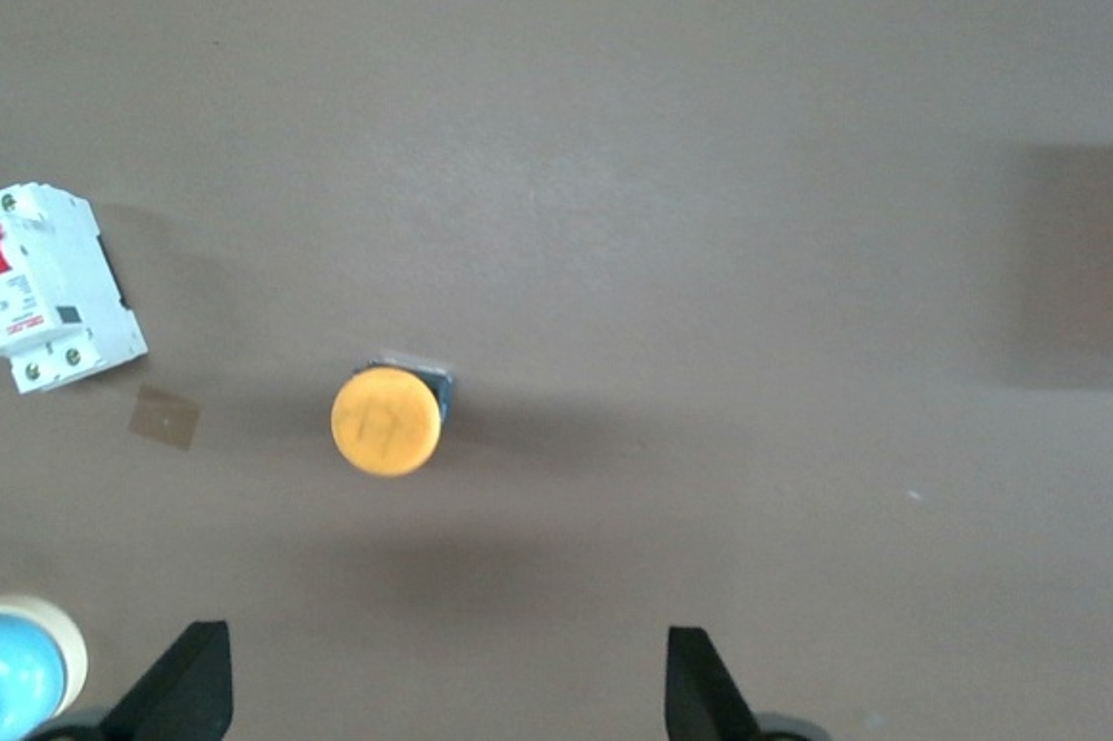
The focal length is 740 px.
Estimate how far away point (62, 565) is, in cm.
34.9
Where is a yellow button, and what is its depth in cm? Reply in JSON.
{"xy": [387, 412], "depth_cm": 26.5}
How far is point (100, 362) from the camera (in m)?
0.300
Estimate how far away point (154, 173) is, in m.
0.331
